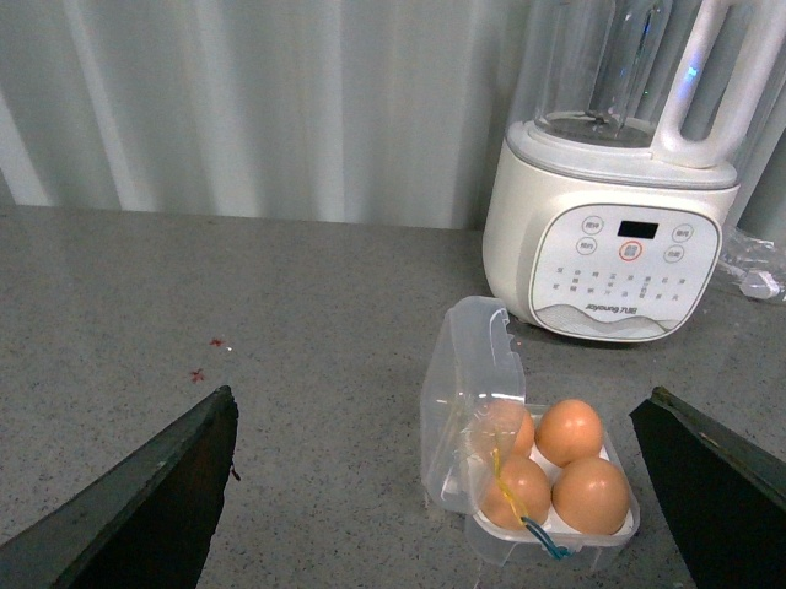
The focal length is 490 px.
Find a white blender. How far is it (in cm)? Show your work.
Location: (609, 203)
Opposite edges: (506, 132), (736, 180)
Size in pixels = sqrt((736 - 506)^2 + (180 - 132)^2) = 235 px
Physical size: about 20.0 cm
Distance from the camera = focal length * physical size / size in pixels = 490 * 20.0 / 235 = 41.7 cm
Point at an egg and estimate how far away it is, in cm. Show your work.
Location: (591, 497)
Opposite edges: (553, 495), (628, 495)
Size in pixels = 628 - 553 = 75 px
Physical size: about 4.1 cm
Distance from the camera = focal length * physical size / size in pixels = 490 * 4.1 / 75 = 26.8 cm
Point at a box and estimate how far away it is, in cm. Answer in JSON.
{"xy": [475, 371], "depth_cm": 24.0}
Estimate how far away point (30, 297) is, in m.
0.51
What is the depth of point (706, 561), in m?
0.08
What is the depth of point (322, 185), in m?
0.68
